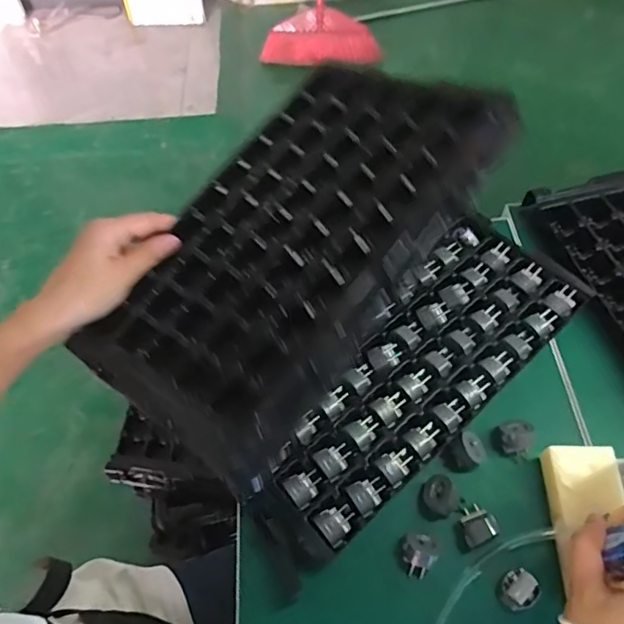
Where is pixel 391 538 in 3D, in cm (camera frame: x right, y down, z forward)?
(6.3, 17.8, 42.4)

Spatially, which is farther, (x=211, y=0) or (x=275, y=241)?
(x=211, y=0)

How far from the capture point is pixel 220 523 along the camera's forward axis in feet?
2.687

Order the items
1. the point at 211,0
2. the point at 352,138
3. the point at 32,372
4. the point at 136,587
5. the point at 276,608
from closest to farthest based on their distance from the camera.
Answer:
the point at 276,608 → the point at 352,138 → the point at 136,587 → the point at 32,372 → the point at 211,0

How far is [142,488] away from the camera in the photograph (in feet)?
2.522

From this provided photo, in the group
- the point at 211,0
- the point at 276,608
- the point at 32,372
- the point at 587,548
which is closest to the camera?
the point at 587,548

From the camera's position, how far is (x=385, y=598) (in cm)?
40.5

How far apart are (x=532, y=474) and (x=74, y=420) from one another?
3.891 feet

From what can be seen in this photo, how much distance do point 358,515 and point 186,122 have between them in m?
1.846

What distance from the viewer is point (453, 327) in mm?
499

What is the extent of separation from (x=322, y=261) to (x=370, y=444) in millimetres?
163

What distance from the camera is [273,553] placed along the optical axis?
16.56 inches

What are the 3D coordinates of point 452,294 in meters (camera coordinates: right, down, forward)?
(0.134, -0.016, 0.515)

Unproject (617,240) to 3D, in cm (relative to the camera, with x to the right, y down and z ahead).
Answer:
(31.4, -7.4, 55.5)

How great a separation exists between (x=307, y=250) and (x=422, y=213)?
0.295ft

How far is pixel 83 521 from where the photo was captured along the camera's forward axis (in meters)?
1.175

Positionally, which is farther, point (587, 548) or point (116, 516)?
point (116, 516)

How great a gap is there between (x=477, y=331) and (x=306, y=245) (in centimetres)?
19.5

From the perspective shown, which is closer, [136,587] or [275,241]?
[275,241]

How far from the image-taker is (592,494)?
41.1cm

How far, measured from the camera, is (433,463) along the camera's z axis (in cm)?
45.2

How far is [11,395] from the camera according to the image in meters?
1.325

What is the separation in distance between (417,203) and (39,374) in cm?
123.7
